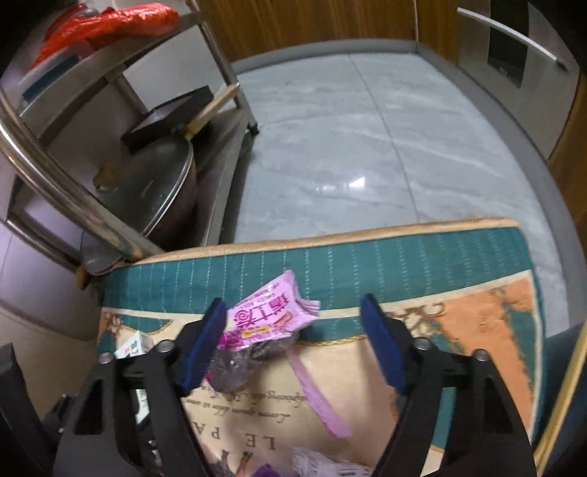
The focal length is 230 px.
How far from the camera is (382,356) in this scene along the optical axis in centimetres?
8.1

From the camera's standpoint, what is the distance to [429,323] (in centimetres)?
13.7

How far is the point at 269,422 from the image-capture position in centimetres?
13.2

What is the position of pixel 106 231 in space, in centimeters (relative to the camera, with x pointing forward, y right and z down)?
(18.3, -20.5, -1.2)

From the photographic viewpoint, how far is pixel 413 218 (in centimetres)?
42.6

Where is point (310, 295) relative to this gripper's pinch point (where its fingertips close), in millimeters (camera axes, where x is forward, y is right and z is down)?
(41, 12, 4)

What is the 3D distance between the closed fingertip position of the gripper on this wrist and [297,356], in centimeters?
5.4

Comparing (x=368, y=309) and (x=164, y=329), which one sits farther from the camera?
(x=164, y=329)

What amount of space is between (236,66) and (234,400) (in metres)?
1.545

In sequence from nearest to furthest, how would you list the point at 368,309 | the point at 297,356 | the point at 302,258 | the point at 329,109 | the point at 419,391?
the point at 419,391
the point at 368,309
the point at 297,356
the point at 302,258
the point at 329,109

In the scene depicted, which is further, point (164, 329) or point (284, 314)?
point (164, 329)

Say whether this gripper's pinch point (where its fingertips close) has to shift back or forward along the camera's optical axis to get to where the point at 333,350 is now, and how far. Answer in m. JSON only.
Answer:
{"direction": "forward", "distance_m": 0.019}

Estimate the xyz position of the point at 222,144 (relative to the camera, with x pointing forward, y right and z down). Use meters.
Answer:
(0.510, -0.180, -0.246)

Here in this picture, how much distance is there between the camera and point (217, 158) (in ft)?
1.594

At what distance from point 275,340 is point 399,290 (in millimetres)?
96

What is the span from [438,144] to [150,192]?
0.694 m

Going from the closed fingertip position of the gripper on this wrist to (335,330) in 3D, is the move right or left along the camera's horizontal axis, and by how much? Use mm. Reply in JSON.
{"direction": "right", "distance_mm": 29}

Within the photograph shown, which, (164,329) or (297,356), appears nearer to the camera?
(297,356)

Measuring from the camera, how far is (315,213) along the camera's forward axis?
48.7 cm

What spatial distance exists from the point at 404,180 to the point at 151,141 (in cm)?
62.5

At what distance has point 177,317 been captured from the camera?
0.618 feet

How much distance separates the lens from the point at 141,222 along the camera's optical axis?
0.270m

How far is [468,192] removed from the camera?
41.5 cm

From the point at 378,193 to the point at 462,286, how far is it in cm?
36.8

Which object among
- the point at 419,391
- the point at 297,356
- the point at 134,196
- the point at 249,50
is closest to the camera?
the point at 419,391

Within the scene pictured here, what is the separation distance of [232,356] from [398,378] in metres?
0.112

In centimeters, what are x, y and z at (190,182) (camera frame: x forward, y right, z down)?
(34.1, -17.4, -10.0)
